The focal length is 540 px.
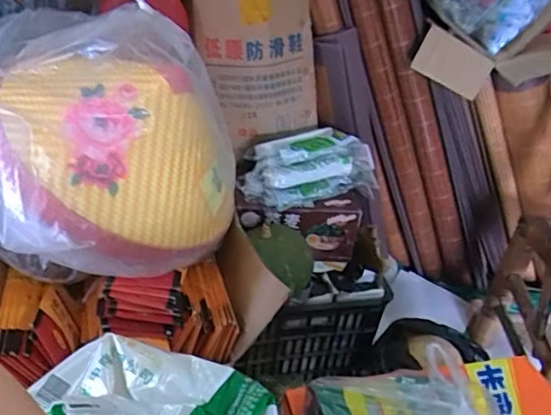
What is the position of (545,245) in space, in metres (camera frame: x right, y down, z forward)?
(0.585, 0.082, 1.179)

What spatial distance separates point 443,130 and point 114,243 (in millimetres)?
900

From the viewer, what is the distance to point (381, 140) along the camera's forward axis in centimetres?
133.7

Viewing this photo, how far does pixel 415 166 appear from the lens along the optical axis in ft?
4.613

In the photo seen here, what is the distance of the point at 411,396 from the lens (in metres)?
0.694

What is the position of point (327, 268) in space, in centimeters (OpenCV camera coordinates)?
(10.9, 12.7, 113.2)

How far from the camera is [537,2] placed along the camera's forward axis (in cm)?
127.9

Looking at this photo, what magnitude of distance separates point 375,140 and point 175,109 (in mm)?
658

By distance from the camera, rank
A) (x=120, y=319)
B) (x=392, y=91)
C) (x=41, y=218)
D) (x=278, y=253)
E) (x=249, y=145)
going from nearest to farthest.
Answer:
(x=41, y=218) → (x=120, y=319) → (x=278, y=253) → (x=249, y=145) → (x=392, y=91)

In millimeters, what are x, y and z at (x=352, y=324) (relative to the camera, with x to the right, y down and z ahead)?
(157, 240, 1102)

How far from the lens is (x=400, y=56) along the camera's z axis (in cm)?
126.4

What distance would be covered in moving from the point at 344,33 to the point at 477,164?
1.583 ft

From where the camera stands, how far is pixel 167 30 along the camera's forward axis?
861 millimetres

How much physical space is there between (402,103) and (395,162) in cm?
14.6

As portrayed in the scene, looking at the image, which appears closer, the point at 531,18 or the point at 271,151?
the point at 271,151

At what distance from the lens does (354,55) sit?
1.126m

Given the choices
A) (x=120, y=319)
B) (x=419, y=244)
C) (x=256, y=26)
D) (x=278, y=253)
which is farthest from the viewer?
(x=419, y=244)

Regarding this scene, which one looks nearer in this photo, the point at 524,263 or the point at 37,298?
the point at 37,298

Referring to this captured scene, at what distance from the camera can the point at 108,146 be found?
747 mm

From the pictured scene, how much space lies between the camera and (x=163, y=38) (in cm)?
85.2

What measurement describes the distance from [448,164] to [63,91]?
96.4 cm

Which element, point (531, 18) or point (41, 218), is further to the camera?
point (531, 18)

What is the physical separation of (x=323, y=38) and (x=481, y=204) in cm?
62.9
